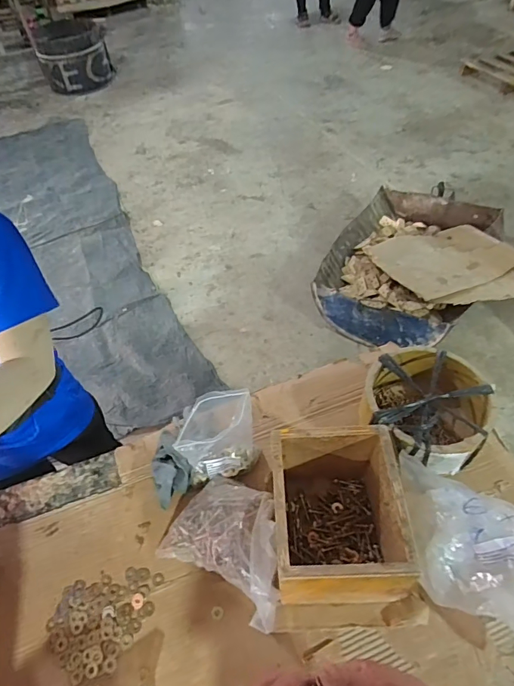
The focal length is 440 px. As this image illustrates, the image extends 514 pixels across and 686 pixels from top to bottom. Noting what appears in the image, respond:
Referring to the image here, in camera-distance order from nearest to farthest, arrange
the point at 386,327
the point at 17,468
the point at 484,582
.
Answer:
the point at 484,582
the point at 17,468
the point at 386,327

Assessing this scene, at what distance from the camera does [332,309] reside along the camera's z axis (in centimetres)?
180.4

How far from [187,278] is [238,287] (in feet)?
0.877

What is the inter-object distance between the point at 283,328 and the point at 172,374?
0.518 meters

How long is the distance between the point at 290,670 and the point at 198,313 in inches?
62.42

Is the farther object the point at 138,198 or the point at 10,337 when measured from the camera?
the point at 138,198

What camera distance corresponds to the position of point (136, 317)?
2014mm

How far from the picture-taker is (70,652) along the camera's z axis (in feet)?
2.115

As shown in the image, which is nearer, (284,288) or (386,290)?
(386,290)

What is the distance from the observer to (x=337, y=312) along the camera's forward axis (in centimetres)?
179.0

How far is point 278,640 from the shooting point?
2.087ft

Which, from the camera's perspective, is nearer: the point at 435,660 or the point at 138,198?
the point at 435,660

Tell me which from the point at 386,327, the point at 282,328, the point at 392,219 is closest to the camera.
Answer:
the point at 386,327

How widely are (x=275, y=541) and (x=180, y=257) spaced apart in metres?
1.865

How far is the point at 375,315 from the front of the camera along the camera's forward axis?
1.724 metres

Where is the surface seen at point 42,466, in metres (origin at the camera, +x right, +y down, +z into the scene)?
(-0.565, 0.326, 1.154)

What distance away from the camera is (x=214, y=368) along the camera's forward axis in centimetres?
184.6

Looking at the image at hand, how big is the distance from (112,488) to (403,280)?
143.8 cm

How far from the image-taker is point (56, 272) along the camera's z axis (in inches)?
88.72

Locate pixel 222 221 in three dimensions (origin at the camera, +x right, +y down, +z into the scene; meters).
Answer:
(-0.193, -0.673, 2.428)

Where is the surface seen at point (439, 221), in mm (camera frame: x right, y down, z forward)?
(833, -558, 2002)

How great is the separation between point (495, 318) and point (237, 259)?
1218 mm

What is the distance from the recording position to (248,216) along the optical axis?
244.1 cm
